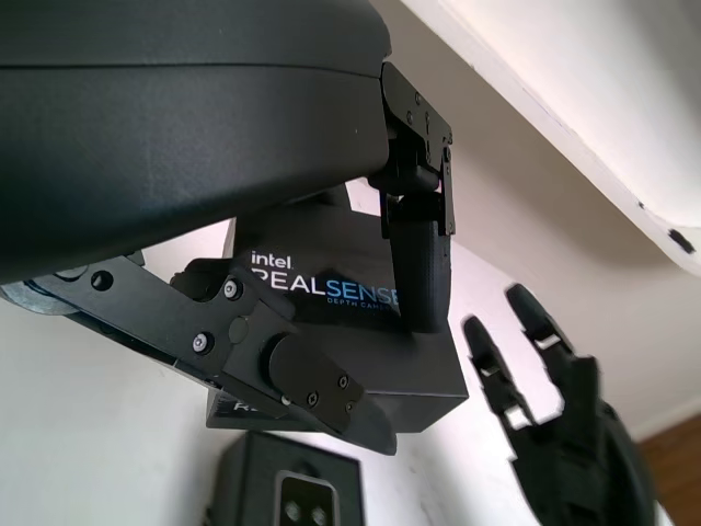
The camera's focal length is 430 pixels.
nearest to cam (pixel (x=90, y=349)|pixel (x=554, y=55)):
pixel (x=90, y=349)
depth of pixel (x=160, y=506) (mm):
222
depth of pixel (x=666, y=48) (mm):
441
pixel (x=610, y=326) camera range (mm):
869
shallower of pixel (x=610, y=316) and pixel (x=139, y=435):
pixel (x=139, y=435)
dist pixel (x=90, y=349) to pixel (x=160, y=506) (mm):
95
